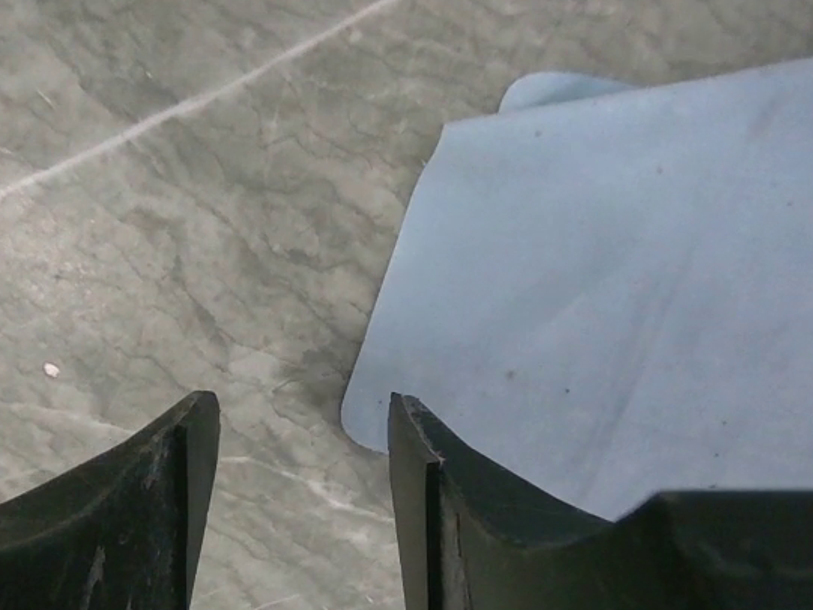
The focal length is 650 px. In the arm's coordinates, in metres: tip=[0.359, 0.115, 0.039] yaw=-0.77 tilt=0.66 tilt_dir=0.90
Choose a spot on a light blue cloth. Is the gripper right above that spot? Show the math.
Light blue cloth: pixel (672, 271)
Spot straight below the gripper: (316, 373)
Error right in the image ≈ 0.092 m
Error up in the image ≈ 0.029 m
Image right, in the arm's axes = (cos(yaw), sin(yaw)) = (cos(-0.77), sin(-0.77)) = (0.718, -0.696)
Image up, in the arm's axes = (-sin(yaw), cos(yaw)) = (0.696, 0.718)
Move = error right × image right + error up × image up = 0.092 × (0.718, -0.696) + 0.029 × (0.696, 0.718) = (0.086, -0.043) m
Target = tip + move = (0.359, 0.115) + (0.086, -0.043) = (0.445, 0.072) m
Length of the move = √(0.086² + (-0.043)²) = 0.096 m
Lined up (within 0.02 m)? 0.096 ≥ 0.02, so no
